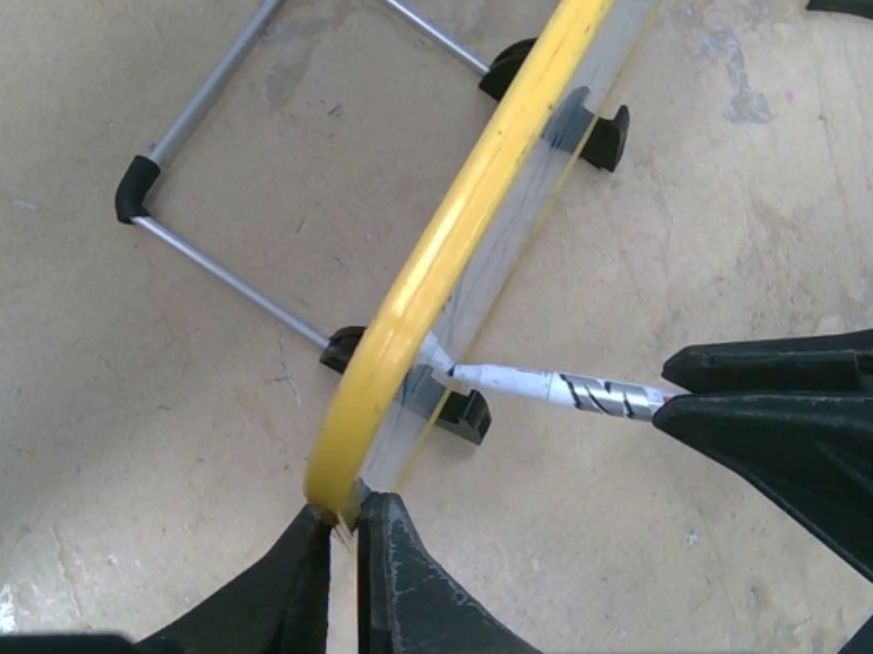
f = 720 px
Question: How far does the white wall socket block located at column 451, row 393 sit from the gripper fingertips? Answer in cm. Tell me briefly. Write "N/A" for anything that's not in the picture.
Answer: N/A

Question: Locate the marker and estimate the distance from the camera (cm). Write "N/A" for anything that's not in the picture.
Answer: column 545, row 386, 20.5 cm

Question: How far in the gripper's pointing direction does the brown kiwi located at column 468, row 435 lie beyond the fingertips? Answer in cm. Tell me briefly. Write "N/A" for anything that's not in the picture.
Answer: N/A

